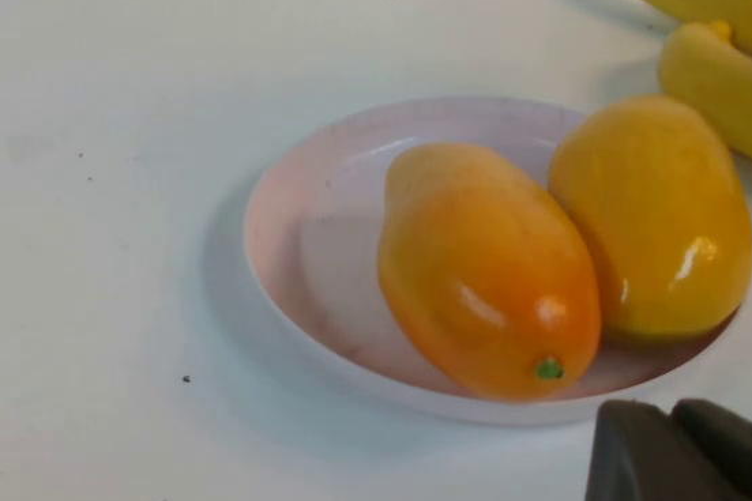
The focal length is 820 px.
The span of the fruit at (488, 277) from edge to edge is 64 millimeters.
Of the fruit at (488, 277) and the pink plate, the one sitting further away is the pink plate.
The distance between the lens and the banana at (733, 87) is 367 millimeters.
